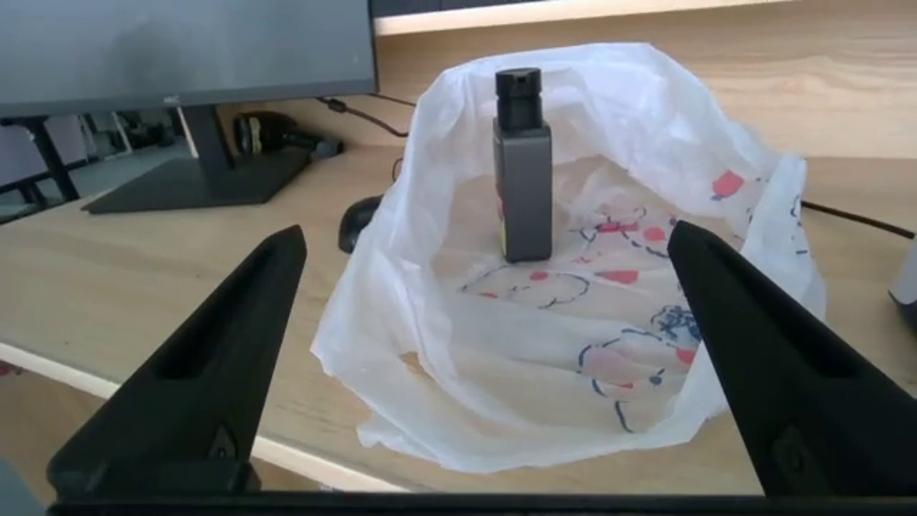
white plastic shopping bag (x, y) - x=573, y=359
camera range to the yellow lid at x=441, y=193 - yellow lid not found
